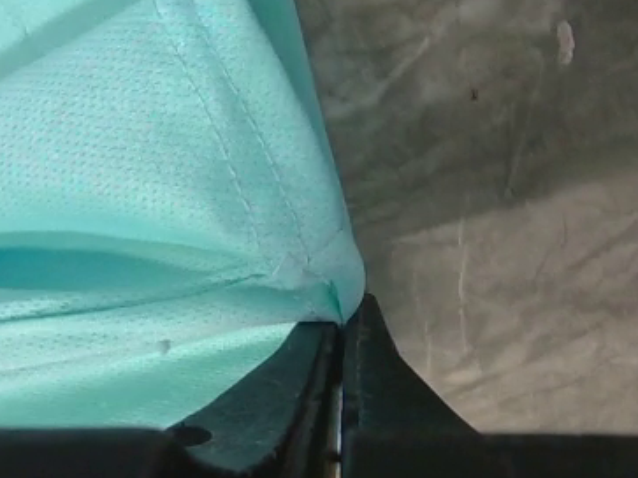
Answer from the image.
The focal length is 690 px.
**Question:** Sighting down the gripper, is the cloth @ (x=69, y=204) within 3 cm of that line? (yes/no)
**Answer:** no

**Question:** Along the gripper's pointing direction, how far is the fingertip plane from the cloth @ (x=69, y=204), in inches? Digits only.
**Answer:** 0.8

